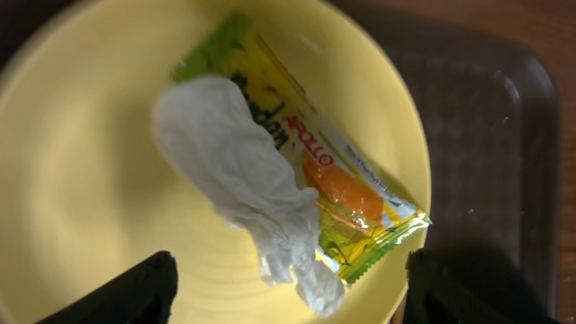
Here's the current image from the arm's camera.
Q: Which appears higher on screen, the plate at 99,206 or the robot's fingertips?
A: In the picture, the plate at 99,206 appears higher than the robot's fingertips.
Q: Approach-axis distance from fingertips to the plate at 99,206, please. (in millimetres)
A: Around 31 mm to go.
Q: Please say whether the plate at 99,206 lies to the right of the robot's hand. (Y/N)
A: N.
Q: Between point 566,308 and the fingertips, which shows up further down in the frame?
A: Point 566,308 is further down in the frame.
